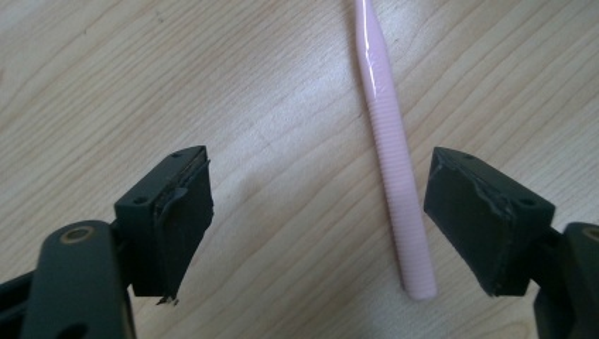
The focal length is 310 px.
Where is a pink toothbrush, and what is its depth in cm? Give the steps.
Pixel: (410, 243)
Edges: (378, 152), (407, 146)
Apparent size = √((407 − 378)² + (152 − 146)²) = 30 px
Real size ≈ 1.2 cm
Distance from the camera = focal length × real size / apparent size = 310 × 1.2 / 30 = 12.4 cm
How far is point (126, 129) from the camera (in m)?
0.14
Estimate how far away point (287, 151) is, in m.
0.14
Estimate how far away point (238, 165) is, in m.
0.14
